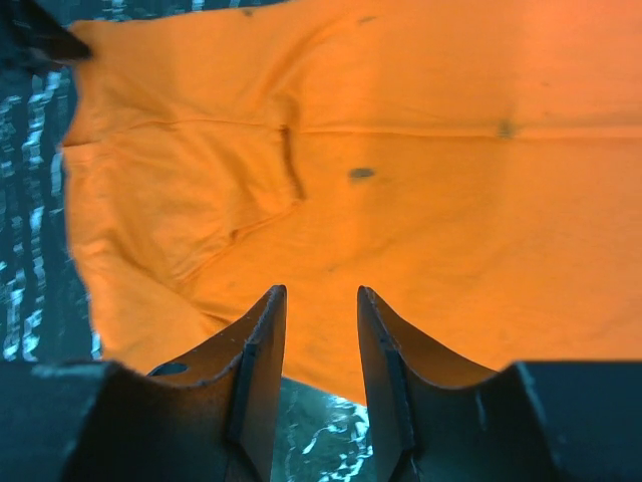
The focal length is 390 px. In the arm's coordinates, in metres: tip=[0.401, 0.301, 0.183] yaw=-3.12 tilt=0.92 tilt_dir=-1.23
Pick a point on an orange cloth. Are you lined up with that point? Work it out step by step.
Orange cloth: at (437, 155)
Spot straight below the gripper: (407, 267)
Offset right in the picture ≈ 0.024 m
Offset up in the picture ≈ 0.084 m
Picture right, in the arm's axes = (cos(yaw), sin(yaw)) = (cos(-3.12), sin(-3.12)) = (-1.000, -0.022)
Picture up, in the arm's axes = (-sin(yaw), cos(yaw)) = (0.022, -1.000)
Move = offset right × picture right + offset up × picture up = 0.024 × (-1.000, -0.022) + 0.084 × (0.022, -1.000) = (-0.022, -0.085) m
Target = tip + move = (0.401, 0.301) + (-0.022, -0.085) = (0.379, 0.216) m
Distance to move = √((-0.022)² + (-0.085)²) = 0.088 m
Lined up (within 0.02 m)? 0.088 ≥ 0.02, so no
